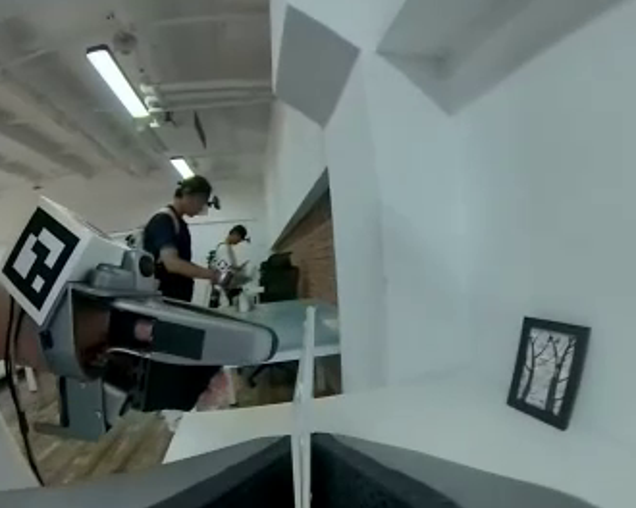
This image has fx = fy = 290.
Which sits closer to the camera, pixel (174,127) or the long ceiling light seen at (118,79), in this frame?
the long ceiling light seen at (118,79)
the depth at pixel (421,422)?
399 millimetres
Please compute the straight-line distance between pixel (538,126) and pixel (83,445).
2534 millimetres
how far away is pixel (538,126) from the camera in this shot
388 millimetres
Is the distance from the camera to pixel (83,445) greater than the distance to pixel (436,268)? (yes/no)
yes
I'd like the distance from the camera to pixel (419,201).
574 millimetres
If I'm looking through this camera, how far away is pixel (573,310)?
340 millimetres
